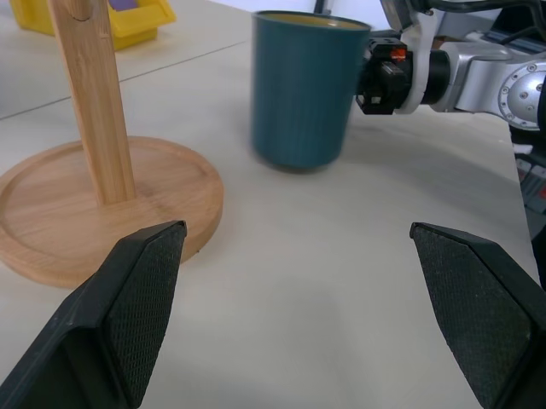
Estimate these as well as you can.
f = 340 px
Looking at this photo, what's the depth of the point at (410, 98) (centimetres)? 29.7 centimetres
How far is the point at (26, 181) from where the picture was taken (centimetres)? 19.9 centimetres
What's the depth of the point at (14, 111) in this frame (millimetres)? 272 millimetres
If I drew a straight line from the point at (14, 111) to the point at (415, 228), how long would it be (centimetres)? 31.8 centimetres
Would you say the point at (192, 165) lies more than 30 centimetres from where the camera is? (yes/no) no
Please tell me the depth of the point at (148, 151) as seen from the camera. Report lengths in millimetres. 239 millimetres
